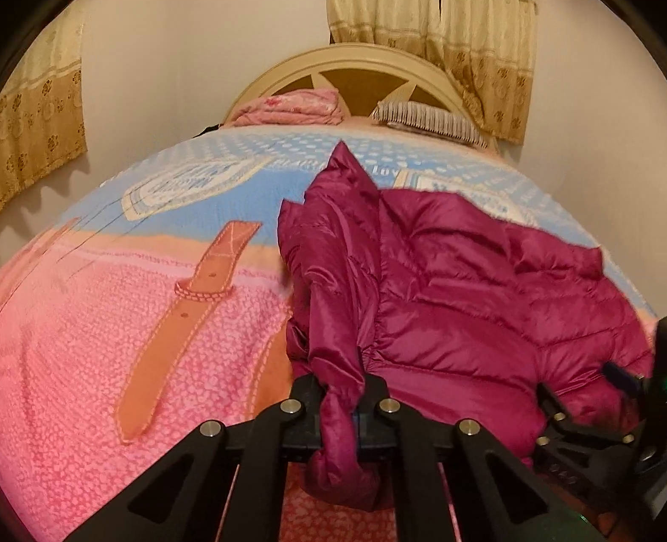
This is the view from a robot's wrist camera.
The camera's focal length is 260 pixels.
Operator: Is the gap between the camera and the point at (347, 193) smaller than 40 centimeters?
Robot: Yes
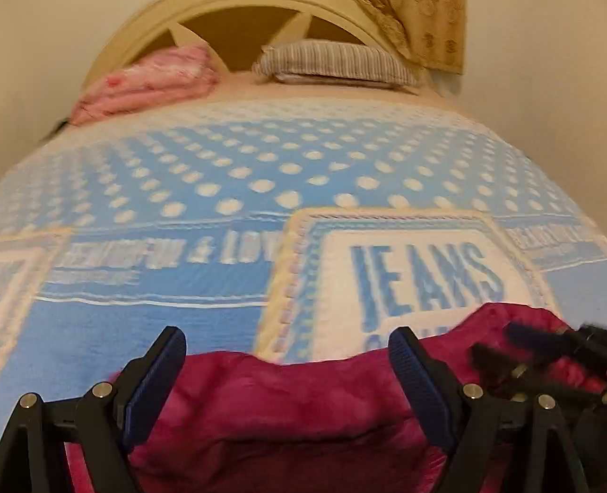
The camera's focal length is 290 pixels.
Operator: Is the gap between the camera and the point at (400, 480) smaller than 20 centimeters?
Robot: Yes
